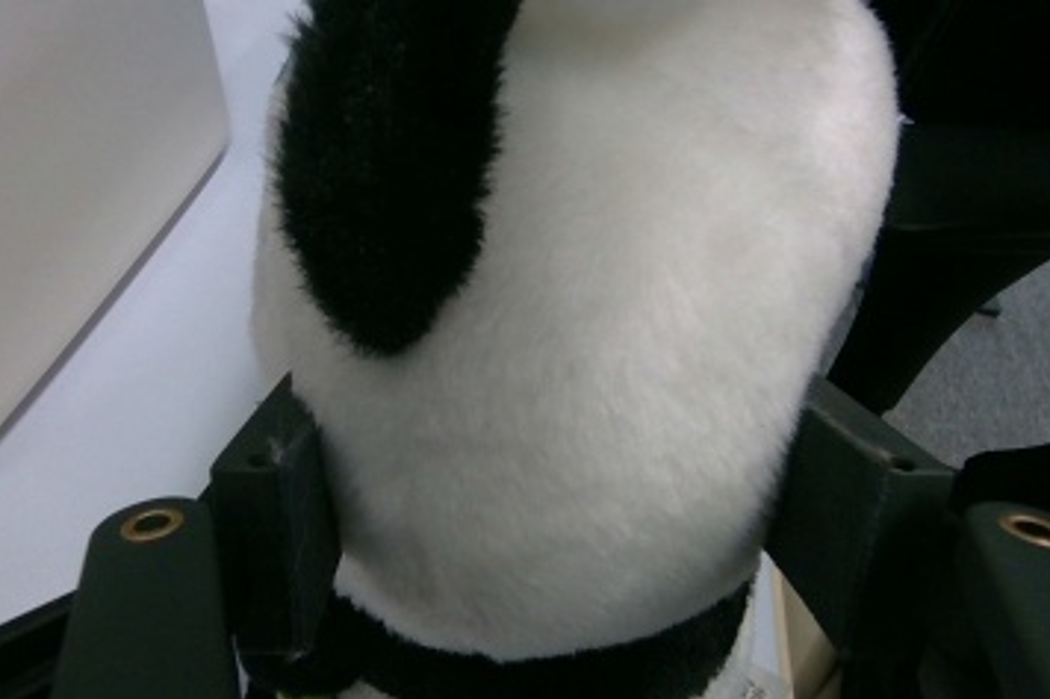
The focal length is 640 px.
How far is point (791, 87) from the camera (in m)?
0.070
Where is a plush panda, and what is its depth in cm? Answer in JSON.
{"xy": [573, 367], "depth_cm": 7.2}
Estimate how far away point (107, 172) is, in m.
0.270
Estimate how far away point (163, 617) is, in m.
0.055
